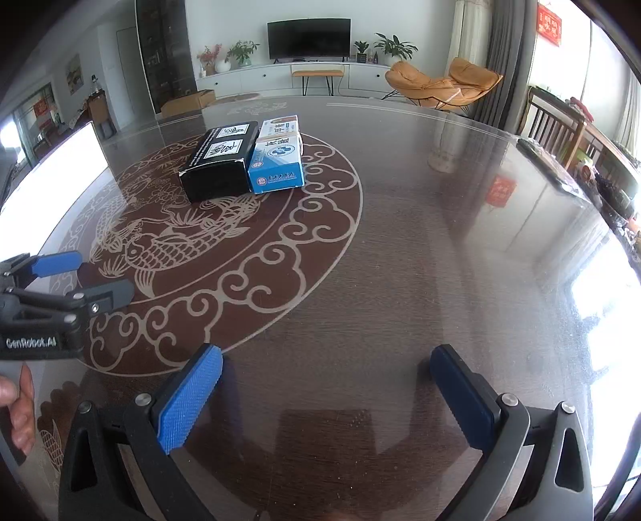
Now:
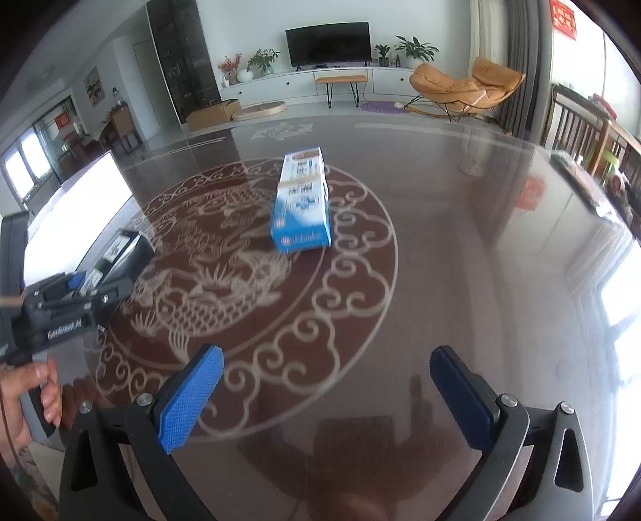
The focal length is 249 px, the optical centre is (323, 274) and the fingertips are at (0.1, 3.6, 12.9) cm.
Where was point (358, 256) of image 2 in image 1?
[325, 197]
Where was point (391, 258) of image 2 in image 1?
[356, 199]
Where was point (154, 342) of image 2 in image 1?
[120, 282]
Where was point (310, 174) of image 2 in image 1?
[287, 132]
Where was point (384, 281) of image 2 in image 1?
[349, 216]
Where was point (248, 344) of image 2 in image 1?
[213, 271]
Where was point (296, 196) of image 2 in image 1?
[273, 146]
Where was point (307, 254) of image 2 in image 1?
[276, 195]
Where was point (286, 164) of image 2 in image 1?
[264, 126]
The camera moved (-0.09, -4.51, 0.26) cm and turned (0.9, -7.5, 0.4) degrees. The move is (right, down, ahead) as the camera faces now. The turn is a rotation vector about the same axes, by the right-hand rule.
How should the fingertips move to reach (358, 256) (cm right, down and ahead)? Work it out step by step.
In image 1: (325, 197)
Lens distortion: small
With the camera's turn undone = (325, 197) rotated by (-0.9, 7.5, -0.4) degrees = (357, 200)
Shift in y = 200 - 256 = -56 px
Pixels from centre = 200 - 274 = -74 px
Depth = (focal length * move down - pixels from centre * move ahead) / shift = (249 * (-4.51) - (-74) * 0.26) / (-56) = (-1122.99 - (-19.24)) / (-56) = -1103.75 / (-56) = 19.7 cm
Right of the camera = (x - centre x) * depth / focal length = (358 - 323) * 19.7 / 249 = 2.8 cm
Down from the camera = (y - centre y) * depth / focal length = (256 - 274) * 19.7 / 249 = -1.4 cm
From the fingertips = (right, down, depth) - fingertips = (2.8, -1.4, 19.7) - (0.1, 3.6, 12.9) = (2.7, -5.0, 6.8) cm
Between the fingers? no
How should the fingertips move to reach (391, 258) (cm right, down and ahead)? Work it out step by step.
In image 1: (356, 199)
Lens distortion: small
With the camera's turn undone = (356, 199) rotated by (-0.9, 7.5, -0.4) degrees = (389, 201)
Shift in y = 201 - 258 = -57 px
Pixels from centre = 201 - 274 = -73 px
Depth = (focal length * move down - pixels from centre * move ahead) / shift = (249 * (-4.51) - (-73) * 0.26) / (-57) = (-1122.99 - (-18.98)) / (-57) = -1104.01 / (-57) = 19.4 cm
Right of the camera = (x - centre x) * depth / focal length = (391 - 323) * 19.4 / 249 = 5.3 cm
Down from the camera = (y - centre y) * depth / focal length = (258 - 274) * 19.4 / 249 = -1.2 cm
From the fingertips = (right, down, depth) - fingertips = (5.3, -1.2, 19.4) - (0.1, 3.6, 12.9) = (5.2, -4.8, 6.5) cm
Between the fingers? no
